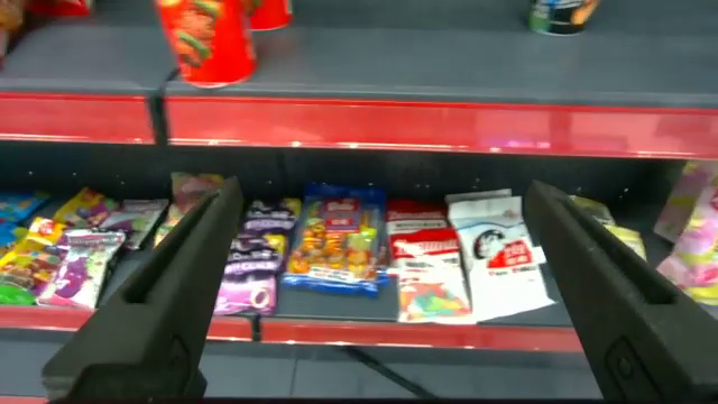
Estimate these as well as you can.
distance to point 315,304 minus distance to point 364,117 (centimeters) = 30.7
point 194,164/point 187,47 farther from lens = point 194,164
point 247,223 distance from lens (centimeters) = 71.4
camera range to point 597,120 (centimeters) = 29.3
point 186,244 range from camera (centimeters) = 9.3
line length point 194,164 to point 364,117 (centimeters) = 56.2
